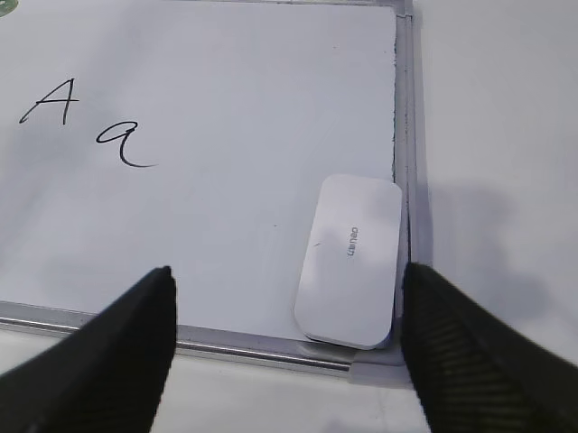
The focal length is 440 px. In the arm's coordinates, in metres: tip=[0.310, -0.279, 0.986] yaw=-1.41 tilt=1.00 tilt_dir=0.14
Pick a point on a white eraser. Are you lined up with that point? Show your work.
White eraser: pixel (344, 302)
Going straight down, the gripper lands at: (273, 406)
Offset right in the picture ≈ 0.045 m
Offset up in the picture ≈ 0.055 m
Picture right, in the arm's axes = (cos(yaw), sin(yaw)) = (cos(-1.41), sin(-1.41)) = (0.160, -0.987)
Picture up, in the arm's axes = (-sin(yaw), cos(yaw)) = (0.987, 0.160)
Move = offset right * picture right + offset up * picture up = 0.045 * (0.160, -0.987) + 0.055 * (0.987, 0.160) = (0.061, -0.036) m
Goal = tip + move = (0.310, -0.279) + (0.061, -0.036) = (0.371, -0.315) m
Distance to move = sqrt(0.061^2 + (-0.036)^2) = 0.071 m
Lined up (within 0.02 m)? 0.071 >= 0.02, so no
